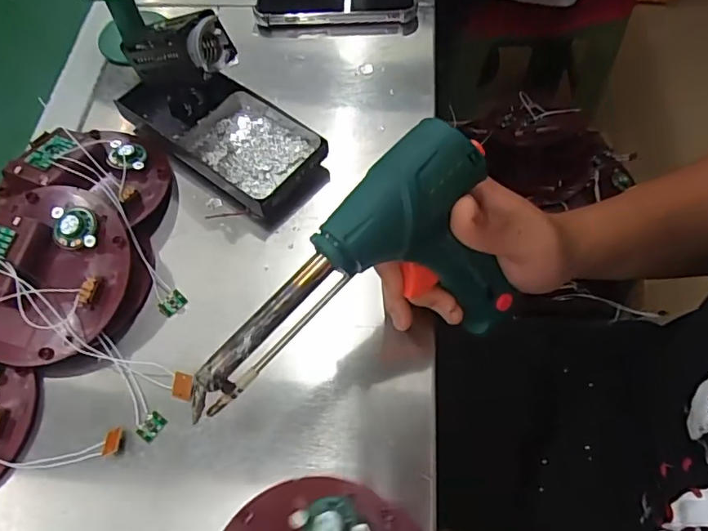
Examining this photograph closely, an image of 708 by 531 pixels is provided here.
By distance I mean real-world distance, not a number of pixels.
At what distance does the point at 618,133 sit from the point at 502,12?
122.3cm

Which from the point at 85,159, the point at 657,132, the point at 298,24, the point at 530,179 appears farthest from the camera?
the point at 657,132

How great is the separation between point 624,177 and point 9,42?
85.6 centimetres

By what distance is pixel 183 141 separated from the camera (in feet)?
1.307

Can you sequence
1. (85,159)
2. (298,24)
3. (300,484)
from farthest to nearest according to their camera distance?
(298,24), (85,159), (300,484)

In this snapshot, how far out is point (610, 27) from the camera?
3.257ft

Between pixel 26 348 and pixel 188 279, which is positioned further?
pixel 188 279

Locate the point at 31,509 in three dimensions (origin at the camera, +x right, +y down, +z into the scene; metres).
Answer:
(-0.190, 0.144, 0.290)

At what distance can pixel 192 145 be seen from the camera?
1.316ft

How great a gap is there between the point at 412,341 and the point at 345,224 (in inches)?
5.28

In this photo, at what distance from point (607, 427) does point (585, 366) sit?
53 millimetres

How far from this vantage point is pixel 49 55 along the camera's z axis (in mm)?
648

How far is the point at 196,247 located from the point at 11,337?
0.697ft

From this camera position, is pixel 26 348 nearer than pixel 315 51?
Yes

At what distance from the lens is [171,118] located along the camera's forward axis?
42.8 cm

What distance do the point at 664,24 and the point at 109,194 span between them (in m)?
2.003

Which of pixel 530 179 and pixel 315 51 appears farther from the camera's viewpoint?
pixel 530 179

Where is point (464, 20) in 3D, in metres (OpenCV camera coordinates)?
(0.188, -0.420, 0.903)

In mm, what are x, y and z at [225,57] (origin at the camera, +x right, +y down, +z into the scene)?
(-84, -135, 332)

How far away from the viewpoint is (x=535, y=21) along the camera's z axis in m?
0.940

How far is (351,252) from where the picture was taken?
0.241 m

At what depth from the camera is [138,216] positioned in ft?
1.185

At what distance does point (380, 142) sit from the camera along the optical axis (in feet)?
1.376
